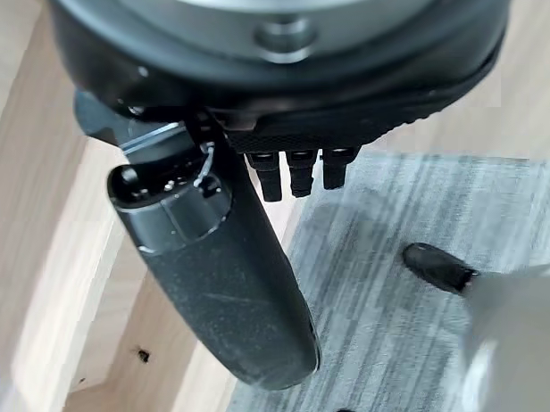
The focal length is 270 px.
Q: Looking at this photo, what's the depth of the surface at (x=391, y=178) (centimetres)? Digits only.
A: 59.9
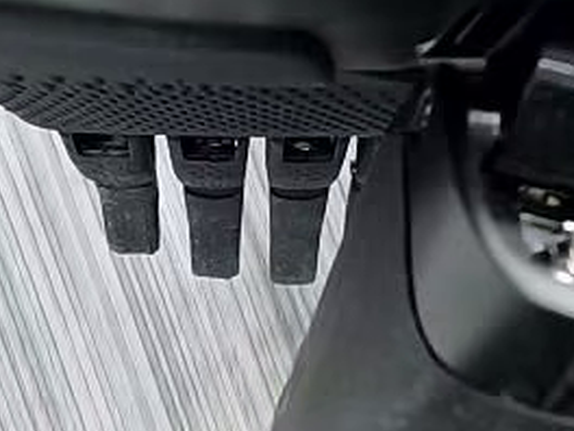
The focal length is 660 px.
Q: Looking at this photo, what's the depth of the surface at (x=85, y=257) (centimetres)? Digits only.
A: 60.7
